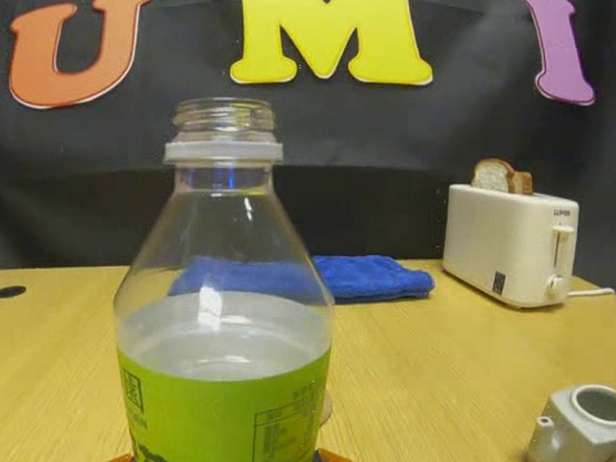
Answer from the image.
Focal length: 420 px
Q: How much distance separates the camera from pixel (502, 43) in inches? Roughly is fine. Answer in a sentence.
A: The camera is separated from pixel (502, 43) by 27 inches.
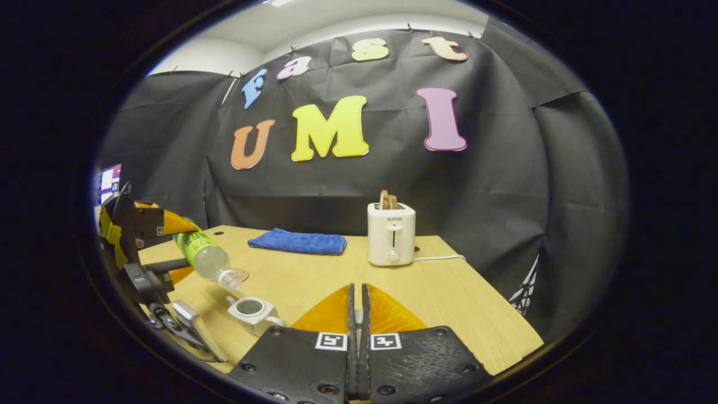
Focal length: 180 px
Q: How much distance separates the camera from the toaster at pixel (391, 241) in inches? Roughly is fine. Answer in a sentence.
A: The camera is separated from the toaster at pixel (391, 241) by 17 inches.
